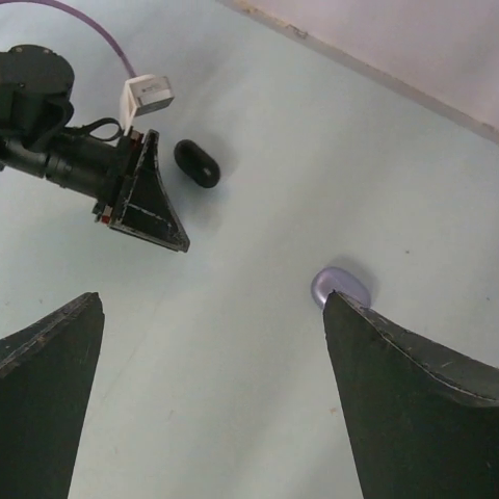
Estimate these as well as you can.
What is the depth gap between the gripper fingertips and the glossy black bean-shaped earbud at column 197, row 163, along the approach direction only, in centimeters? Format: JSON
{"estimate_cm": 31.6}
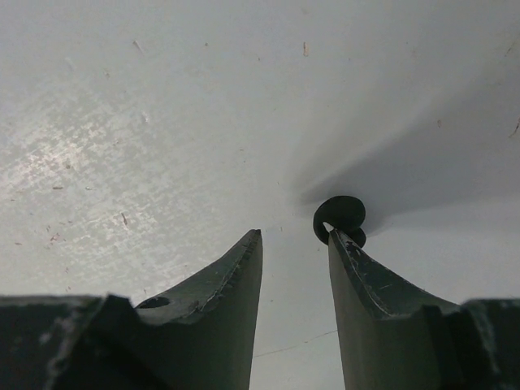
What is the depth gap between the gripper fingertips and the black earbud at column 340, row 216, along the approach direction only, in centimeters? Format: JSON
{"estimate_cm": 0.9}
